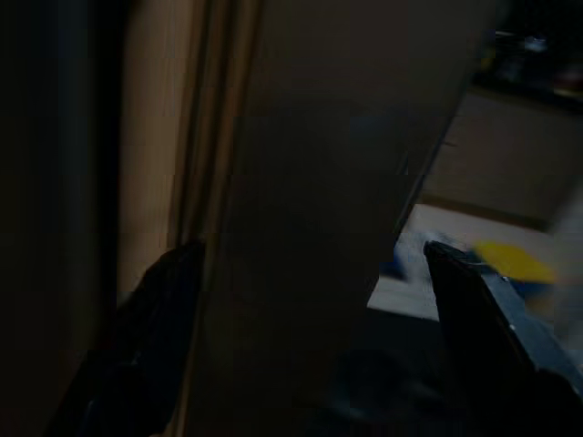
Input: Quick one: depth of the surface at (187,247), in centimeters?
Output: 9.0 cm.
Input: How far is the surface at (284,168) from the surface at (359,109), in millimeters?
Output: 22 mm.
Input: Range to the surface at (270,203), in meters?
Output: 0.095 m.
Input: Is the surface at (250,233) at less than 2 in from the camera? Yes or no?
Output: No.
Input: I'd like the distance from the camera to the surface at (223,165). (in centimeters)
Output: 8.9 cm.
